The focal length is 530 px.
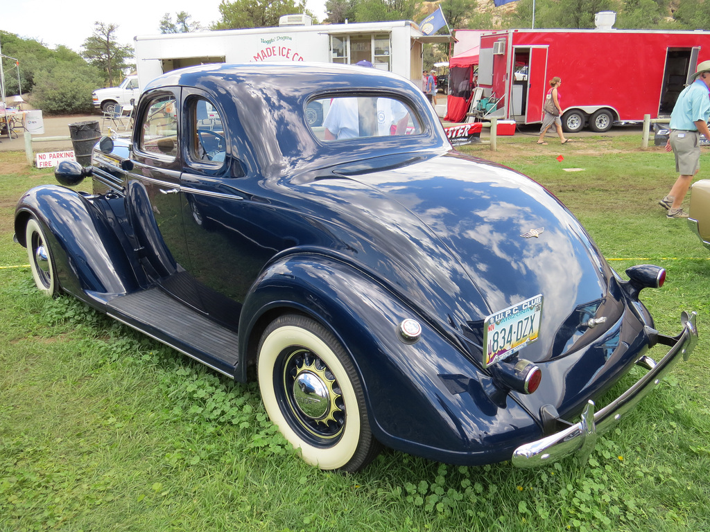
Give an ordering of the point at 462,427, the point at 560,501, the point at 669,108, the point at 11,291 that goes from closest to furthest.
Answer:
the point at 462,427 → the point at 560,501 → the point at 11,291 → the point at 669,108

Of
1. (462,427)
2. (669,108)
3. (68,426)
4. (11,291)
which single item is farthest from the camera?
(669,108)

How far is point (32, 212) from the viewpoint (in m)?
4.05

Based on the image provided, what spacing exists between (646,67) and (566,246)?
53.6 feet

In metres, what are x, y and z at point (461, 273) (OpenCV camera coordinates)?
(0.45, 0.03, 2.25)

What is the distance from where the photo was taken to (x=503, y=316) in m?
2.10

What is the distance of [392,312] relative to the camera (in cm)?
214

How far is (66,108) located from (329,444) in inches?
1350

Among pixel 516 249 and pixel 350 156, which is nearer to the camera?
pixel 516 249

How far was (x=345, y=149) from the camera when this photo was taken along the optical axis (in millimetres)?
3062

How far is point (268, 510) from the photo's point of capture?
2.26 metres

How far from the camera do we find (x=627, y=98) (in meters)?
16.0

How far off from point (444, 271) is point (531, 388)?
58cm

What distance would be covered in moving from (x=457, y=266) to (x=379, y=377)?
0.59m

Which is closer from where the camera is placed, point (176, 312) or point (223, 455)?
point (223, 455)

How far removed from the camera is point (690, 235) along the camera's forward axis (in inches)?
232

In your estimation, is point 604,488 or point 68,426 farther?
point 68,426

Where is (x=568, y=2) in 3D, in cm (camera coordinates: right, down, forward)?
(1675, -2073, 4178)

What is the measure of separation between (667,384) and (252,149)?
271 centimetres

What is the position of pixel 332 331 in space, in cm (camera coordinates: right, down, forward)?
(-9, 27, 217)

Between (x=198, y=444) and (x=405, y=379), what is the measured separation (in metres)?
1.28

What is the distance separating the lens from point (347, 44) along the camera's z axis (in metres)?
14.9

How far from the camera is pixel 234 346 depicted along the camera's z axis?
2.93 metres
